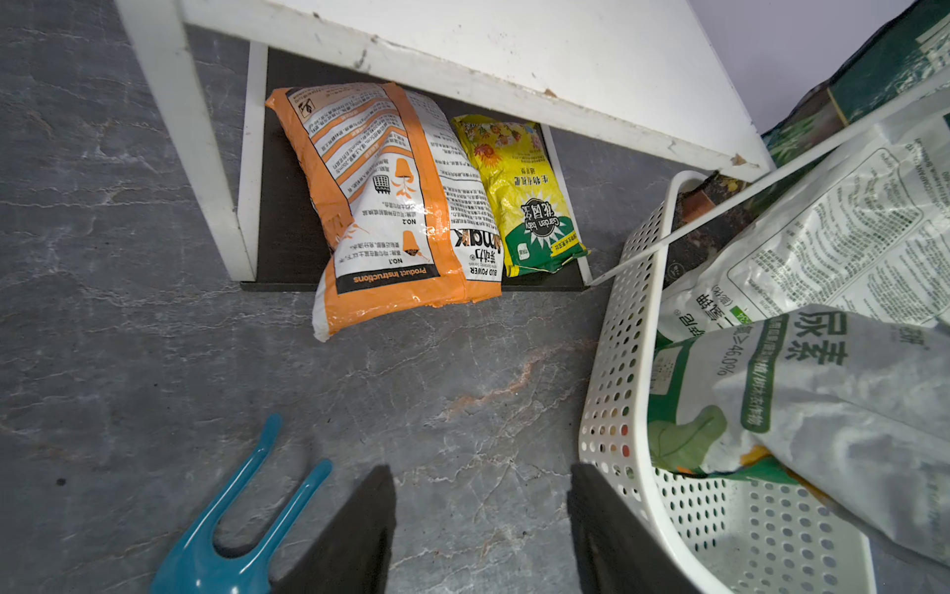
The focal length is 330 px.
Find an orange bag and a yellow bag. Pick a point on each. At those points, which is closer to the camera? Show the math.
Orange bag: pixel (397, 190), depth ~ 19.7 cm
Yellow bag: pixel (502, 147), depth ~ 29.1 cm
Depths: 19.7 < 29.1
Answer: orange bag
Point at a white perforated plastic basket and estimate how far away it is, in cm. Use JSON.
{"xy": [750, 537], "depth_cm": 30.3}
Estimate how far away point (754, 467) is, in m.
0.176
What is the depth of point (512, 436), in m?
0.256
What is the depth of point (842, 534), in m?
0.264
